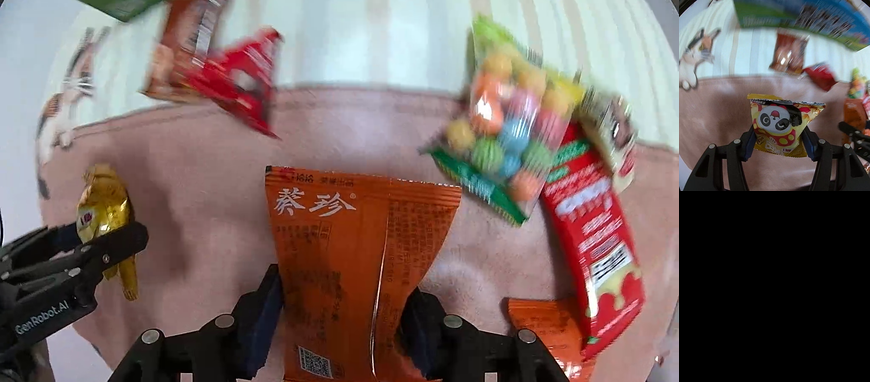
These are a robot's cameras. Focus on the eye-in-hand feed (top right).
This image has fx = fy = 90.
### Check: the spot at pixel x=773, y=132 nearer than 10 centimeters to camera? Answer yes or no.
yes

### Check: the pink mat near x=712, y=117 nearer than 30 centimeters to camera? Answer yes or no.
yes

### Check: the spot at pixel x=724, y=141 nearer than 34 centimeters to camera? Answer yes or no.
yes

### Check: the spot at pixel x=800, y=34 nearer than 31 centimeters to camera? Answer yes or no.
yes

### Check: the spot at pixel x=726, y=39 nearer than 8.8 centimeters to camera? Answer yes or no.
no

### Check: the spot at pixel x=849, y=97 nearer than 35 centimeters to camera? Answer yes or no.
yes

